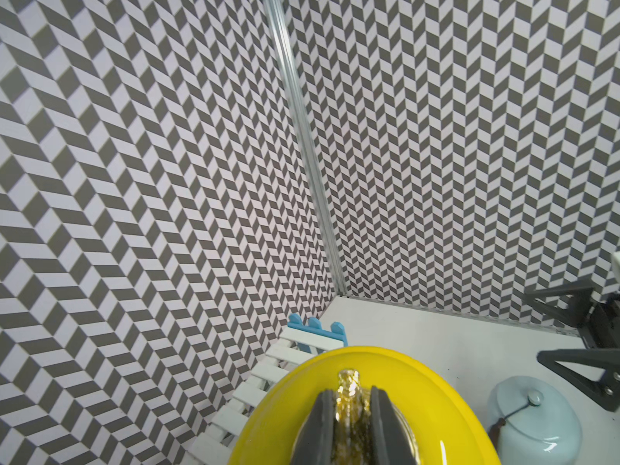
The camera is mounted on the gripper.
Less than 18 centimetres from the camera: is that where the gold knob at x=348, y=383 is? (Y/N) Y
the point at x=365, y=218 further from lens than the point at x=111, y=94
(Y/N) Y
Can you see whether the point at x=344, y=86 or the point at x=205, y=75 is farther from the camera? the point at x=344, y=86
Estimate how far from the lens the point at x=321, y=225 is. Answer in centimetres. 85.8 centimetres
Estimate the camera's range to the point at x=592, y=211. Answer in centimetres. 47.6 centimetres
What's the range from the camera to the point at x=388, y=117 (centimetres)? 62.1 centimetres
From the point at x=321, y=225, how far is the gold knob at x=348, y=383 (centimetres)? 77.3 centimetres
